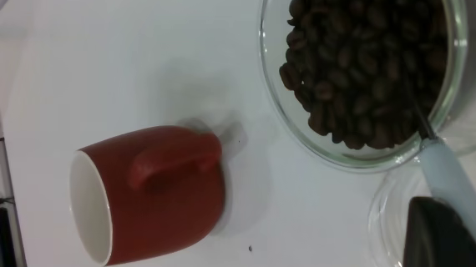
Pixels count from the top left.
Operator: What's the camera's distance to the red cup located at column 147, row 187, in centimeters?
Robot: 32.6 cm
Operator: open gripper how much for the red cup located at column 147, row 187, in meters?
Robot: 0.112 m
